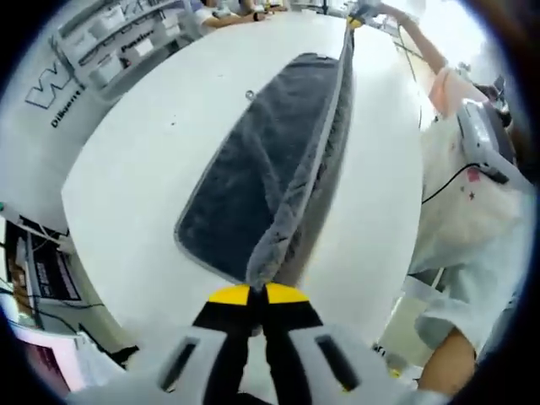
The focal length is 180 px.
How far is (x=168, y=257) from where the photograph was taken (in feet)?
0.875

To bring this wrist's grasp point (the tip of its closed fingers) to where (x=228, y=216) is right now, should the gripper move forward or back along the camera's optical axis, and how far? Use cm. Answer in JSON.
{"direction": "forward", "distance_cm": 14.9}

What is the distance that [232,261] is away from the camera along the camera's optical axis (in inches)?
9.84

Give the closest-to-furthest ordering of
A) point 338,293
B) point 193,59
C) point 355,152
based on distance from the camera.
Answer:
point 338,293, point 355,152, point 193,59

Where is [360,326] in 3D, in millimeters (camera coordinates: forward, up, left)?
(196, -193, -150)

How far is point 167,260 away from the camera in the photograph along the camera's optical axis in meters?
0.265

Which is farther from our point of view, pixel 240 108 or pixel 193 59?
pixel 193 59

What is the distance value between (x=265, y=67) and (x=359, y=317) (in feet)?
2.168

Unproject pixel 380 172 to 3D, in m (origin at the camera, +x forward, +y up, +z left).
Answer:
(0.281, 0.056, -0.221)

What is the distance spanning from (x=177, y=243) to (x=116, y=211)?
0.217 meters

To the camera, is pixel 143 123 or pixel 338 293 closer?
pixel 338 293

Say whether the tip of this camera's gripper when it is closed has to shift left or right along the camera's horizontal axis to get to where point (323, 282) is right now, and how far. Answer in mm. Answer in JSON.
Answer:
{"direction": "right", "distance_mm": 89}

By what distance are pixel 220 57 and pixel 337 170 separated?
0.645m

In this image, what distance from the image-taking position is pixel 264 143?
31.0cm

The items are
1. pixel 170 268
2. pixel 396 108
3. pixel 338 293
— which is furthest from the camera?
pixel 396 108

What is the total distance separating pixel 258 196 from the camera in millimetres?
277

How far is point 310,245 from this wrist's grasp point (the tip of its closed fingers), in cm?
14.7

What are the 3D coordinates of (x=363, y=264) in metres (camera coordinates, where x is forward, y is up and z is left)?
(0.232, -0.096, -0.152)

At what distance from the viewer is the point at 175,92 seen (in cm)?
45.2

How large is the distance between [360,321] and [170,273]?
321mm

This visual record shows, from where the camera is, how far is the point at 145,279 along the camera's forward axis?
0.835 ft

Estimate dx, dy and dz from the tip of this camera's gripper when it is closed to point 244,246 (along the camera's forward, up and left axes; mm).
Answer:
(130, -15, 27)

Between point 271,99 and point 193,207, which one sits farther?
point 271,99

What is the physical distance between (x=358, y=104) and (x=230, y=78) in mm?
369

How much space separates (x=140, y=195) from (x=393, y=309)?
0.537m

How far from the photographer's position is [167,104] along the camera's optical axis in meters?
0.431

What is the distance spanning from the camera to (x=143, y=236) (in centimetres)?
28.5
